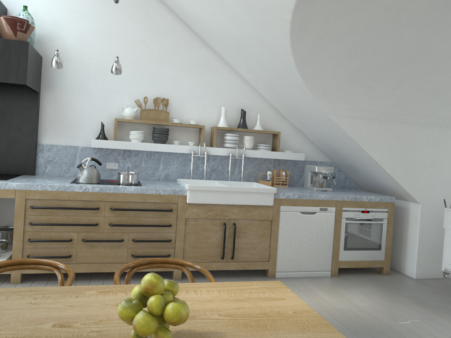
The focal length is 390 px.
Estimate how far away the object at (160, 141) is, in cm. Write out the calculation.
Endpoints: (151, 139), (167, 140)
Physical size ≈ 19.7 cm
Size in pixels = √((167 - 151)² + (140 - 139)²) = 16 px
Distance = focal length × physical size / size in pixels = 390 × 19.7 / 16 = 480.2 cm
